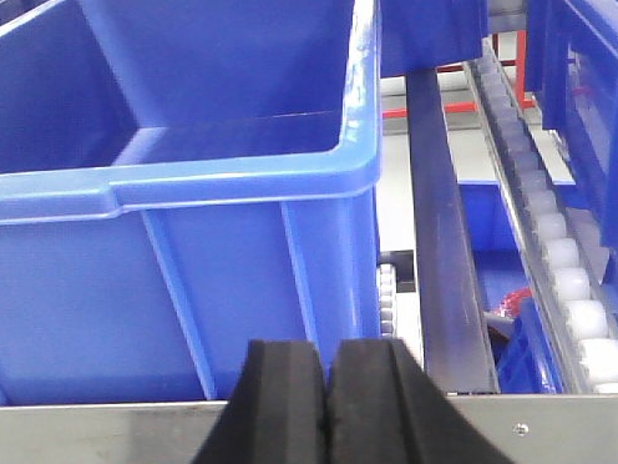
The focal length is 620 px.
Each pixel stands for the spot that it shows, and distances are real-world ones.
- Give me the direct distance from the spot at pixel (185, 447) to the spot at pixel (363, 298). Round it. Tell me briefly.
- It's about 6in.
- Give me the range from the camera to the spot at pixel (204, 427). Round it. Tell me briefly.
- The spot at pixel (204, 427) sits about 15in away.
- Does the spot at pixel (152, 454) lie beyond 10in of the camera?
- Yep
